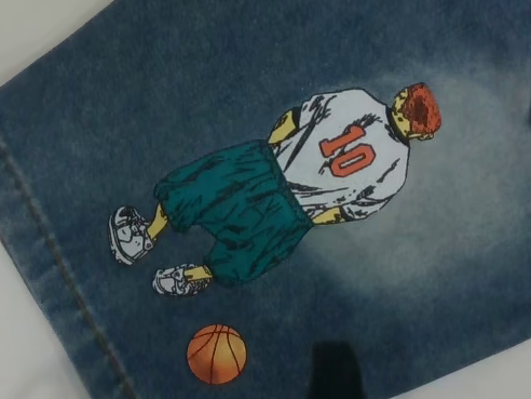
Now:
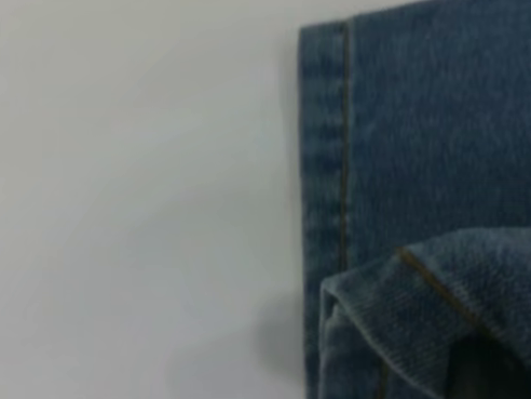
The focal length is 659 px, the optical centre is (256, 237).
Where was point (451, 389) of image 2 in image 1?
on the gripper
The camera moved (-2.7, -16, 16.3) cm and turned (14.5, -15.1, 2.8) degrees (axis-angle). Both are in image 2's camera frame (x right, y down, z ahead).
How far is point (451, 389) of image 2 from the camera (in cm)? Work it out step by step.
In image 1: it moves with the camera, so can't triangulate
Depth ≈ 12.4 cm
